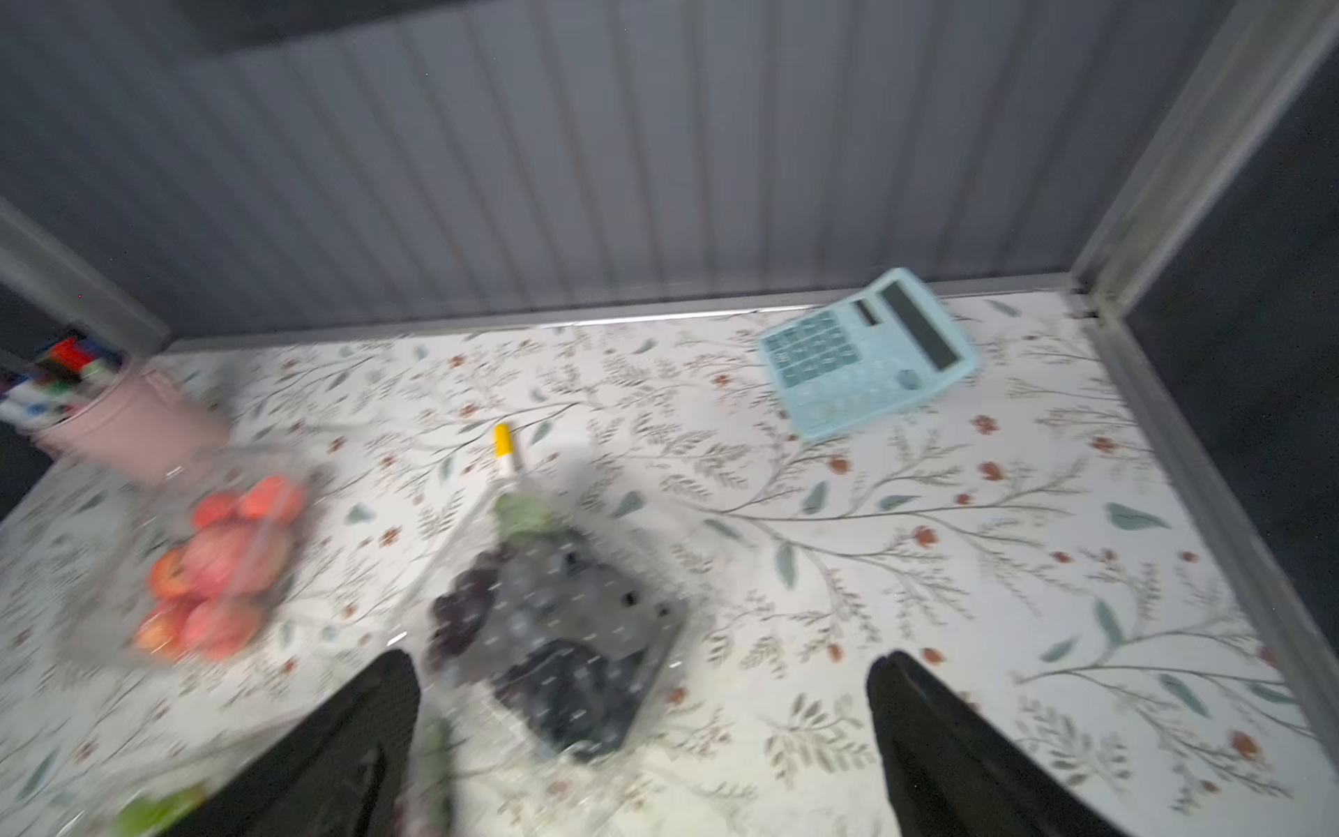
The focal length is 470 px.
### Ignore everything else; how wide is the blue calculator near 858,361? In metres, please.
Just about 0.152 metres.

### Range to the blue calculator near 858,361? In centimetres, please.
Looks like 40.9 centimetres.

